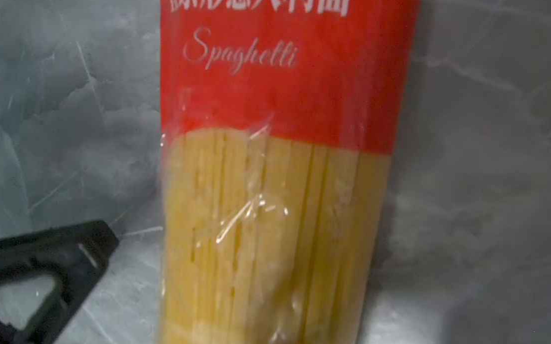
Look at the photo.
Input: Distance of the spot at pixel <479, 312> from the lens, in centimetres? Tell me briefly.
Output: Estimated at 9.1 cm.
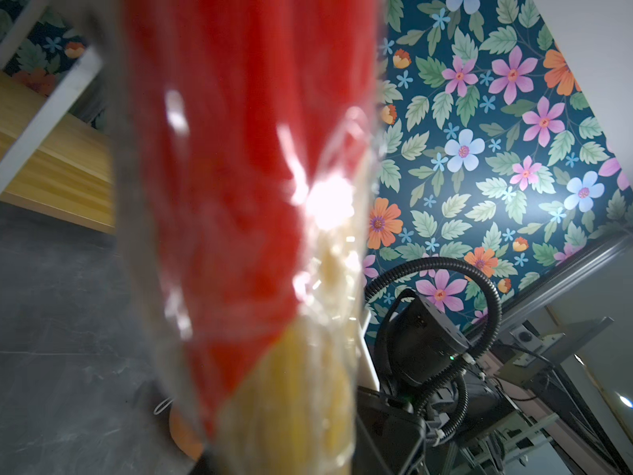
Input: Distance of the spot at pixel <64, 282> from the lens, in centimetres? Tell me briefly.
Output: Estimated at 35.6 cm.
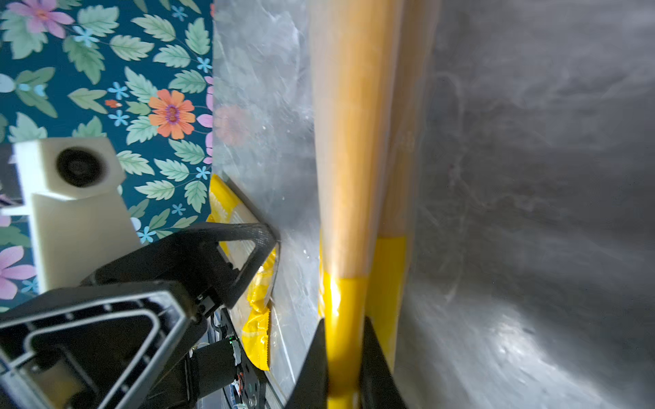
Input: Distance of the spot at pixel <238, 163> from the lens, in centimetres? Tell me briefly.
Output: Estimated at 39.6 cm.
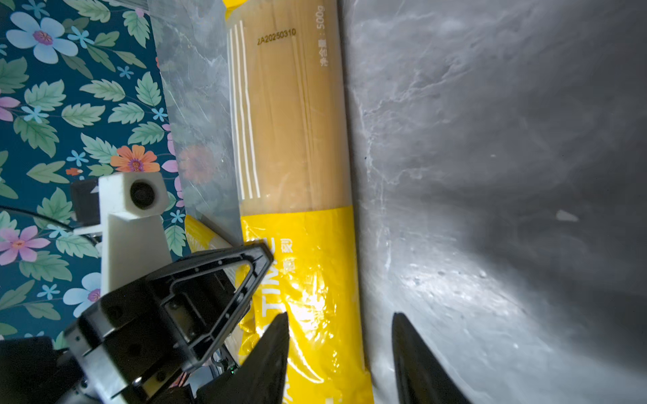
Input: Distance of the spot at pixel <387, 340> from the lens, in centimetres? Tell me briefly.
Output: Estimated at 15.8 cm.
